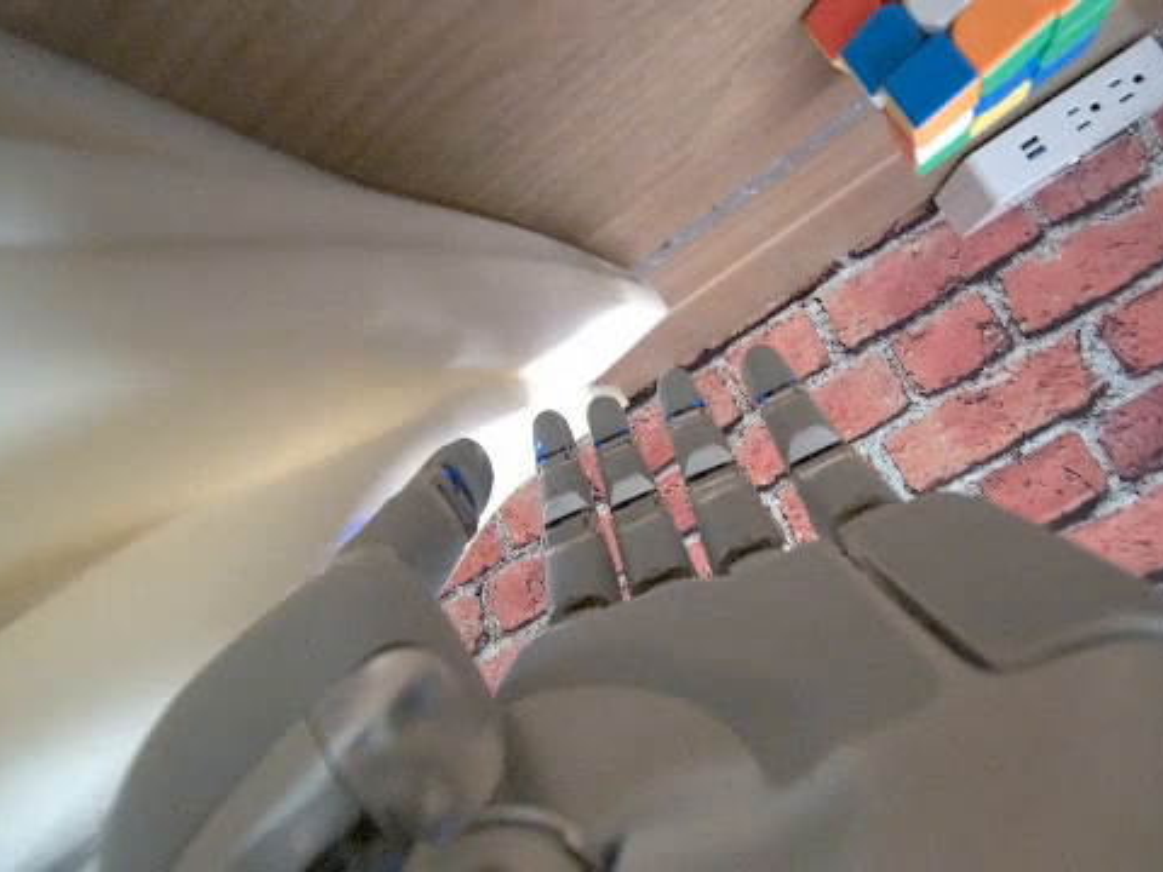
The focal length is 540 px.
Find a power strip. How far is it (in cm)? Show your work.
Position in the image: (1125, 88)
Edge pixels: (1039, 109), (1075, 161)
Size in pixels = sqrt((1075 - 1039)^2 + (161 - 109)^2) = 63 px
Actual size ≈ 4.4 cm
Depth = focal length * actual size / size in pixels = 540 * 4.4 / 63 = 37.7 cm
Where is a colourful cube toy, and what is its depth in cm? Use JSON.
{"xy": [890, 37], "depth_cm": 15.8}
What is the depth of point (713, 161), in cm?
22.6
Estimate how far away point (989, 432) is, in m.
0.483
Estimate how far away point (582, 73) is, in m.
0.148
